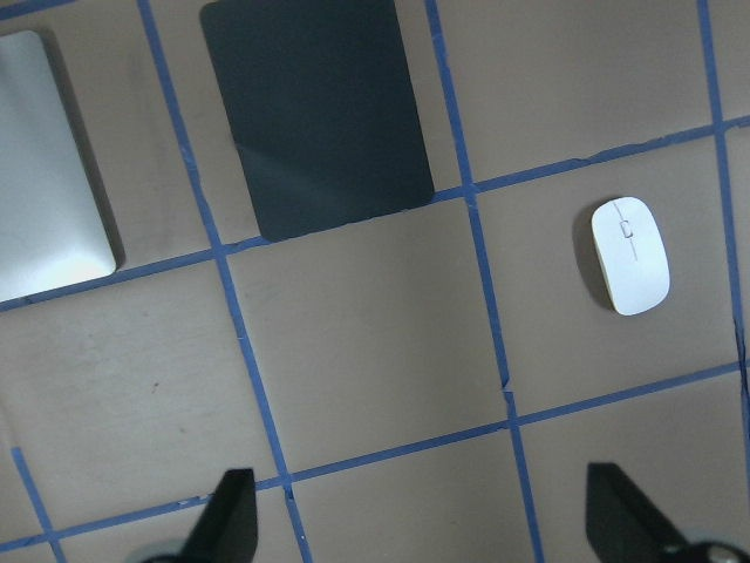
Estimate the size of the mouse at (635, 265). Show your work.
Physical size ≈ 11.0 cm
Opposite edges: (616, 200), (648, 309)
Size in the image = sqrt((648 - 616)^2 + (309 - 200)^2) = 114 px
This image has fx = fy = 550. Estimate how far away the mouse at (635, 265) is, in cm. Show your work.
Depth = focal length * physical size / size in the image = 550 * 11.0 / 114 = 53.1 cm
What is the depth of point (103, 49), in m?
0.46
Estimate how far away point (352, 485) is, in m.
0.56
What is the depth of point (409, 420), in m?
0.55
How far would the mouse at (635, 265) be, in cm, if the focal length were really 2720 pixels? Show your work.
Depth = focal length * physical size / size in the image = 2720 * 11.0 / 114 = 262.5 cm
